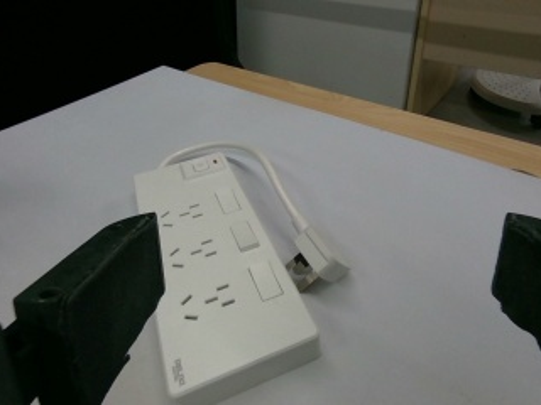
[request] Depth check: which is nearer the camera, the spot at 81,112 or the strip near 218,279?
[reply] the strip near 218,279
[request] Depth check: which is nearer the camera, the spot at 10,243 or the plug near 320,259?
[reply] the plug near 320,259
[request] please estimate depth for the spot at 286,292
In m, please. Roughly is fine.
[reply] 0.23 m
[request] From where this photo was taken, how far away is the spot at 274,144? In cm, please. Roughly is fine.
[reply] 41 cm
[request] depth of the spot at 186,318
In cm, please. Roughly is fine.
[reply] 22 cm
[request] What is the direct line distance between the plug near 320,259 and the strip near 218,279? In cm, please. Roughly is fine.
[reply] 7 cm
